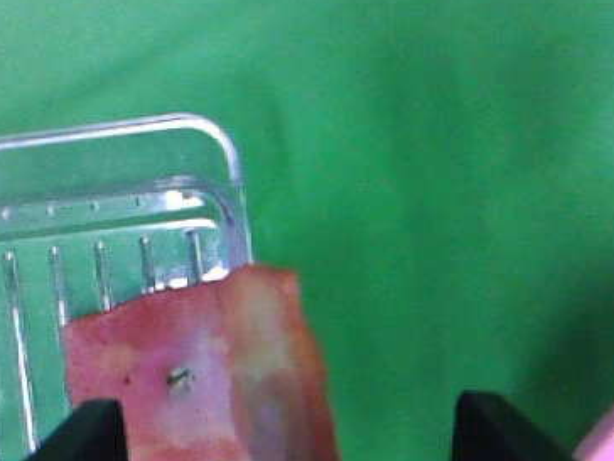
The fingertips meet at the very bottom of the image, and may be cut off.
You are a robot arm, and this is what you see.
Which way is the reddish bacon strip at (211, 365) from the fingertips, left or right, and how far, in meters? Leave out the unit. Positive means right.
-0.016
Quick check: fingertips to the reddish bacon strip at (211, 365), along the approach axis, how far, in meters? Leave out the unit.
0.071
